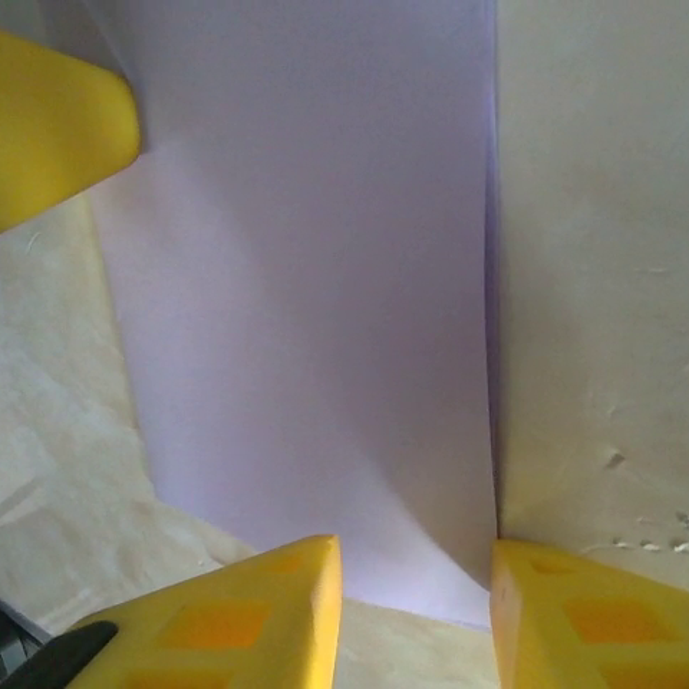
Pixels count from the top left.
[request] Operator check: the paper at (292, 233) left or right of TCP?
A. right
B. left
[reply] B
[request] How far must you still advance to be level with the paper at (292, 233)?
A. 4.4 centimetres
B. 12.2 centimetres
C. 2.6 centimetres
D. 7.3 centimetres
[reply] C
